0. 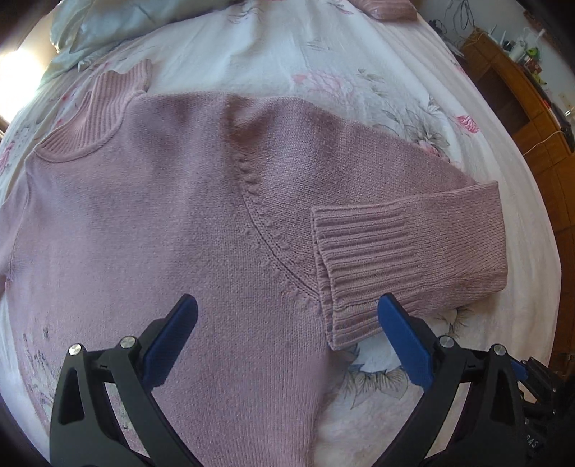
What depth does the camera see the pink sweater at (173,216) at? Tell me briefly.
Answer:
The camera is 14.3 cm from the pink sweater at (173,216).
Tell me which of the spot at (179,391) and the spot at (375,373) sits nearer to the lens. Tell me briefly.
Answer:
The spot at (179,391) is in front.
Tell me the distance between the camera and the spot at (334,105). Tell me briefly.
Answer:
17.9 cm.
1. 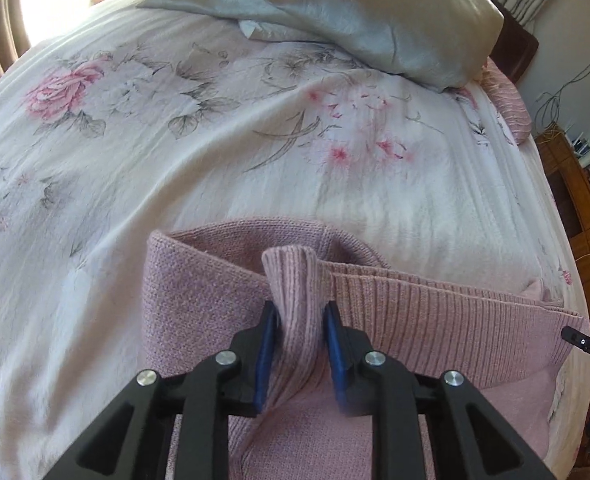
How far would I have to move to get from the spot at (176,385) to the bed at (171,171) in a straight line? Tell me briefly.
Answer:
Around 13.7 cm, point to point.
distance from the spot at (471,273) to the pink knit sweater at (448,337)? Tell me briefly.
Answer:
Straight line: 9.5 cm.
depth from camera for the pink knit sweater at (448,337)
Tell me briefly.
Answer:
Roughly 15.1 cm from the viewpoint.
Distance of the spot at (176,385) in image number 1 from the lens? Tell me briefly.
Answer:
Approximately 6.9 cm.
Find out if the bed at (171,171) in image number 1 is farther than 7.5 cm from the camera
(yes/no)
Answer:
yes
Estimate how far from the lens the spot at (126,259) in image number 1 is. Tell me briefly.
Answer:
Its depth is about 12.9 cm.
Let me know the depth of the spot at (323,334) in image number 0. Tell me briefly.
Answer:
It's roughly 13.6 cm from the lens.
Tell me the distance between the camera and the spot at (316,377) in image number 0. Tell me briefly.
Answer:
12.8 cm from the camera.
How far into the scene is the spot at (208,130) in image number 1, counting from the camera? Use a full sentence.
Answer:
The spot at (208,130) in image number 1 sits about 20.4 cm away.
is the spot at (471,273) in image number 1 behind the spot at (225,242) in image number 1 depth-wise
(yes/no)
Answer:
yes
